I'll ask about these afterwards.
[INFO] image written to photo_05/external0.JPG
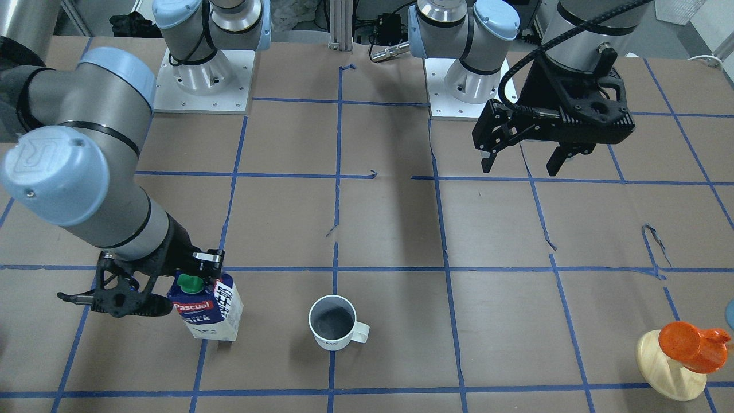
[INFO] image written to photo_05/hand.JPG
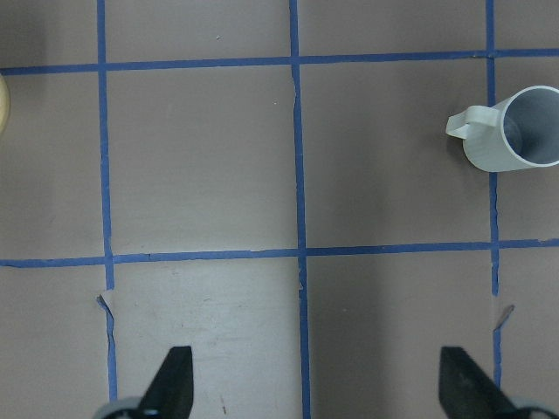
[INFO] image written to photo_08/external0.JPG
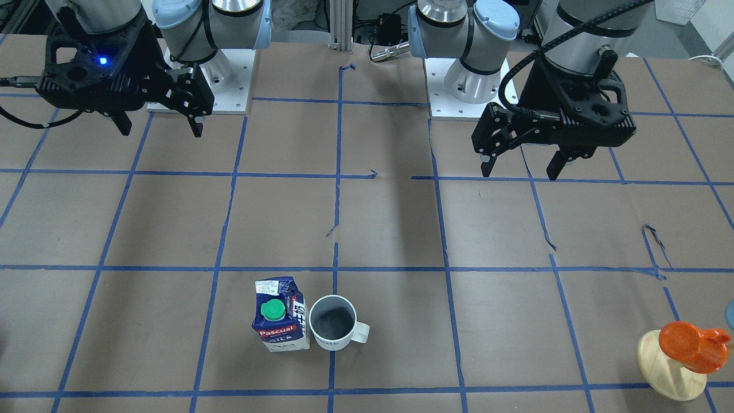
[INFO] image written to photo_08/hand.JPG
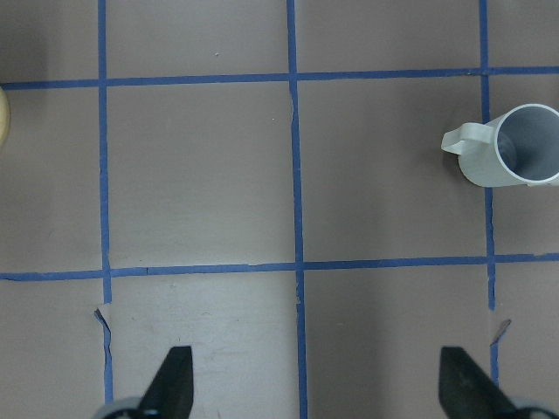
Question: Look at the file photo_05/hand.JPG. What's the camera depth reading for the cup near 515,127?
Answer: 19.3 inches

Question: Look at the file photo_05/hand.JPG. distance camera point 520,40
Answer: 19.8 inches

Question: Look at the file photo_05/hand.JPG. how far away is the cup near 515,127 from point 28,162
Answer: 23.7 inches

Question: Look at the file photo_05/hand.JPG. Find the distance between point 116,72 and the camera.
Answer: 19.8 inches

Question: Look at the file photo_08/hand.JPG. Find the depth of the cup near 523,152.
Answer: 19.1 inches

